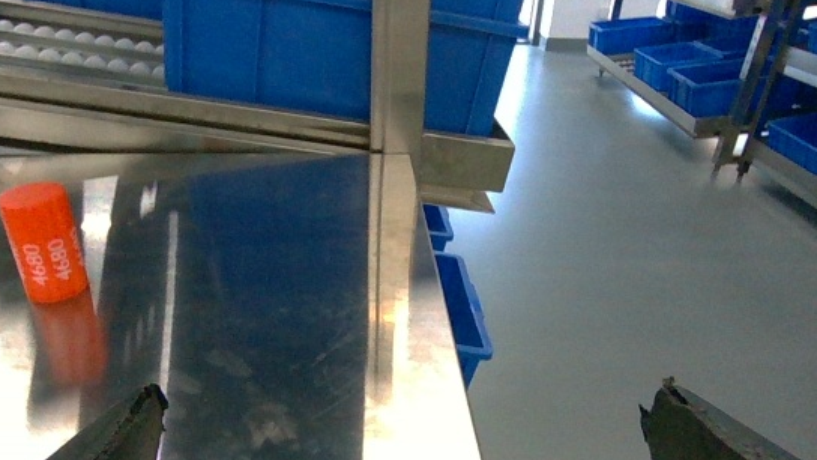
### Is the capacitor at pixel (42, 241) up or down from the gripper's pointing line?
You'd move down.

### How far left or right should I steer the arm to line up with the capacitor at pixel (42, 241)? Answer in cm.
Best guess: 23.6 centimetres to the left.

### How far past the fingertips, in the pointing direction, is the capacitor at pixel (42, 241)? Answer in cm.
About 30.6 centimetres.

